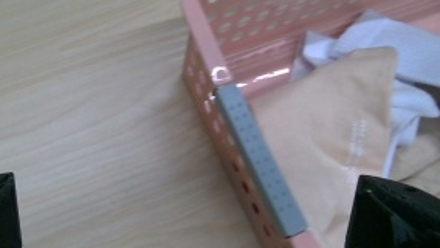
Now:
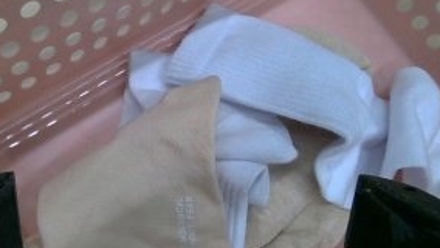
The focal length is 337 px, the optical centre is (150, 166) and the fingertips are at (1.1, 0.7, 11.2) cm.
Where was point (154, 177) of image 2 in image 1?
[339, 103]
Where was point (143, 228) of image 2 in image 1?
[323, 138]
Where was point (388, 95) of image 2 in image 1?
out of view
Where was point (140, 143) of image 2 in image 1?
[333, 78]
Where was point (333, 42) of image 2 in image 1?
out of view
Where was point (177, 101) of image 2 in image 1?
[363, 55]
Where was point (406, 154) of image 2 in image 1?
out of view
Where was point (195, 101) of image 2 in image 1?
[378, 56]
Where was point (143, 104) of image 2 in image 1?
[316, 65]
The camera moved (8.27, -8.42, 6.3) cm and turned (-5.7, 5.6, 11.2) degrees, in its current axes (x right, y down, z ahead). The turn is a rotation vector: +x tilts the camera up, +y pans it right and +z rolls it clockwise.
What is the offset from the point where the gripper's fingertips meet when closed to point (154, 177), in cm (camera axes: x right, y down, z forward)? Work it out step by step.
Match in image 1: (339, 103)
Lens distortion: small
With the camera's turn undone = (339, 103) rotated by (5.7, -5.6, -11.2) degrees = (284, 39)
Parallax in y = 39 - 177 = -138 px
Pixels from centre = 39 - 166 = -127 px
Depth = (focal length · move down - pixels from centre · move ahead) / parallax = (337 · (-8.42) - (-127) · 6.3) / (-138) = (-2837.54 - (-800.1)) / (-138) = -2037.44 / (-138) = 14.8 cm
Right of the camera = (x - centre x) · depth / focal length = (154 - 150) · 14.8 / 337 = 0.2 cm
Down from the camera = (y - centre y) · depth / focal length = (177 - 166) · 14.8 / 337 = 0.5 cm
Offset = (right, down, depth) - fingertips = (0.2, 0.5, 14.8) - (1.1, 0.7, 11.2) = (-0.9, -0.2, 3.6) cm
Is that point where the fingertips would close? no
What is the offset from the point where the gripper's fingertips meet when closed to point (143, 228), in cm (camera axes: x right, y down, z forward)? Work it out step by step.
Match in image 1: (323, 138)
Lens distortion: small
With the camera's turn undone = (323, 138) rotated by (5.7, -5.6, -11.2) degrees = (274, 77)
Parallax in y = 77 - 228 = -151 px
Pixels from centre = 77 - 166 = -89 px
Depth = (focal length · move down - pixels from centre · move ahead) / parallax = (337 · (-8.42) - (-89) · 6.3) / (-151) = (-2837.54 - (-560.7)) / (-151) = -2276.84 / (-151) = 15.1 cm
Right of the camera = (x - centre x) · depth / focal length = (143 - 150) · 15.1 / 337 = -0.3 cm
Down from the camera = (y - centre y) · depth / focal length = (228 - 166) · 15.1 / 337 = 2.8 cm
Offset = (right, down, depth) - fingertips = (-0.3, 2.8, 15.1) - (1.1, 0.7, 11.2) = (-1.4, 2.1, 3.9) cm
Is that point where the fingertips would close? no
